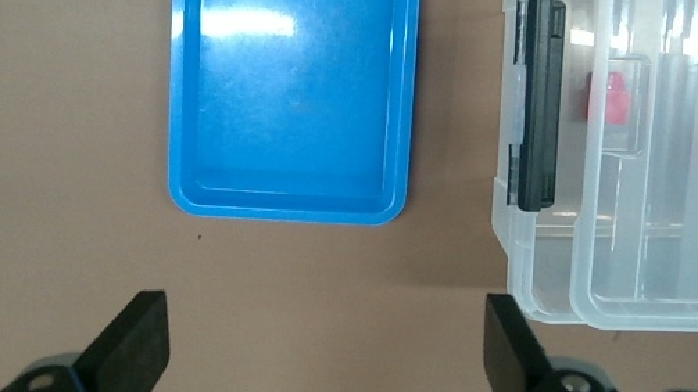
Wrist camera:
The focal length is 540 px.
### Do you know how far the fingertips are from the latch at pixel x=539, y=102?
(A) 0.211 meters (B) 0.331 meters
B

